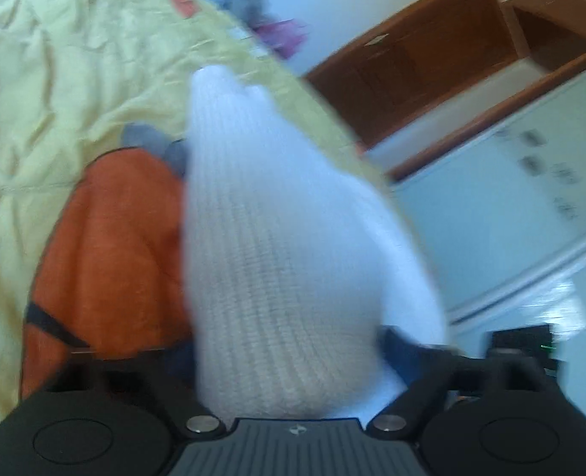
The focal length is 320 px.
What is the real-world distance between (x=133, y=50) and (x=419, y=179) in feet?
4.786

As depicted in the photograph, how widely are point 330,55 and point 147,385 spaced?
92.23 inches

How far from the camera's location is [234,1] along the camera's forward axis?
49.67 inches

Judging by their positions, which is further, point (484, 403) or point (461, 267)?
point (461, 267)

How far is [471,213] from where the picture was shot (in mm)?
1192

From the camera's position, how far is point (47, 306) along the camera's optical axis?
3.07 inches

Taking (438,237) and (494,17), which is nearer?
(438,237)

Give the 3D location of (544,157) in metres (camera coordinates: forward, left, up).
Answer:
(1.018, -1.081, 0.363)

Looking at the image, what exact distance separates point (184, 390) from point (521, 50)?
3.073 m

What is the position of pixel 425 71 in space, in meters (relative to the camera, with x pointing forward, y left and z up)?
(2.040, -1.006, 1.288)

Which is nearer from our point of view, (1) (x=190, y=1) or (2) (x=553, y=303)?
(1) (x=190, y=1)

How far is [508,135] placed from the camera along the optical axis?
1179 mm

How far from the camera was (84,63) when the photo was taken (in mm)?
135

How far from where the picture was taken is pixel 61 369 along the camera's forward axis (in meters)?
0.069

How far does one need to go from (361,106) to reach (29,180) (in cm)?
248.3

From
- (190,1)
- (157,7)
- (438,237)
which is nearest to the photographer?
(157,7)

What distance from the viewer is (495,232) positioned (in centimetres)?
107.8

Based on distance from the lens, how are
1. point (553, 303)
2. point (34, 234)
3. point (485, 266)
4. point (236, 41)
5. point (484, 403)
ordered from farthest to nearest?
point (485, 266), point (553, 303), point (236, 41), point (34, 234), point (484, 403)

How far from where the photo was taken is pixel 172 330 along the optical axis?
0.350 feet

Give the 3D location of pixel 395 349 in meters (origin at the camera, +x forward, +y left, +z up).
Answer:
(0.115, -0.040, -0.044)

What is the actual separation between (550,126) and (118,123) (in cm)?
162.5

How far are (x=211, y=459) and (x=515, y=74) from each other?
9.874 ft

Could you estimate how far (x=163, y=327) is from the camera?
10.4 centimetres
